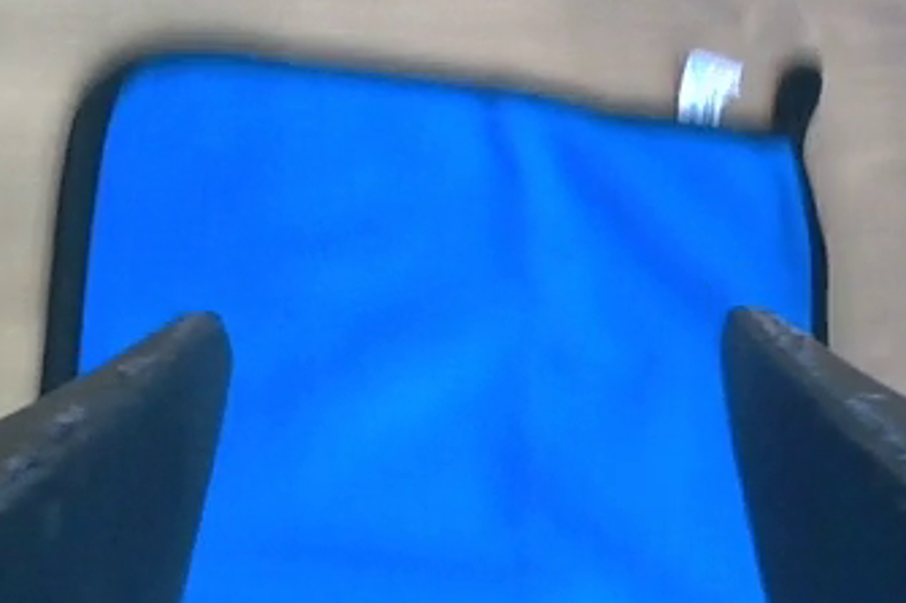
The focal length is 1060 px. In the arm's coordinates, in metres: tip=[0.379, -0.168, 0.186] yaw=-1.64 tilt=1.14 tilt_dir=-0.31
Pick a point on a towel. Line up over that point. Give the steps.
Towel: at (450, 258)
Spot straight below the gripper: (193, 364)
Offset right in the picture ≈ 0.082 m
Offset up in the picture ≈ 0.036 m
Picture right, in the arm's axes = (cos(yaw), sin(yaw)) = (cos(-1.64), sin(-1.64)) = (-0.069, -0.998)
Picture up, in the arm's axes = (-sin(yaw), cos(yaw)) = (0.998, -0.069)
Move = offset right * picture right + offset up * picture up = 0.082 * (-0.069, -0.998) + 0.036 * (0.998, -0.069) = (0.030, -0.084) m
New position = tip + move = (0.379, -0.168) + (0.030, -0.084) = (0.409, -0.252) m
Distance to move = sqrt(0.030^2 + (-0.084)^2) = 0.089 m
Already lined up (within 0.02 m)? 0.089 >= 0.02, so no
